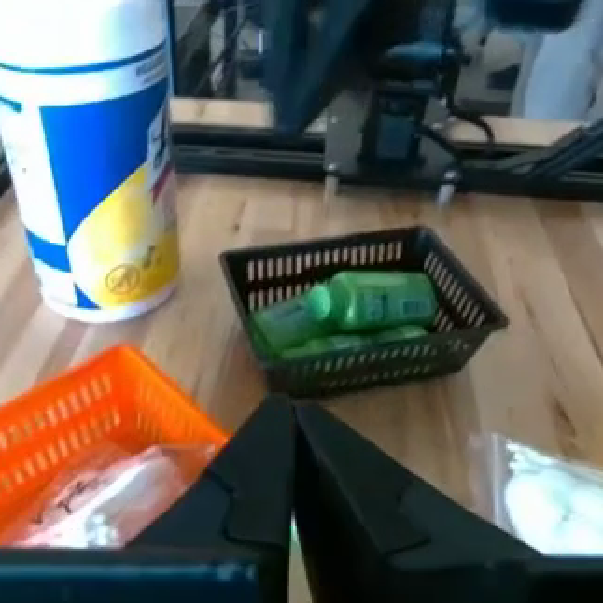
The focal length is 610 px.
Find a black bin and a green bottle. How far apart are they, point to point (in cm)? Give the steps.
Black bin: at (273, 271), depth ≈ 42.2 cm
Green bottle: at (368, 299), depth ≈ 38.4 cm
Offset in the image plane ≈ 6.2 cm
Depth offset = 42.2 - 38.4 = 3.8 cm
Total distance = √(offset in the image plane² + depth offset²) = √(6.2² + 3.8²) = 7.3 cm
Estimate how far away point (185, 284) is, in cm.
46.9
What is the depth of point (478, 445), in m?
0.352
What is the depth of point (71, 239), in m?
0.385
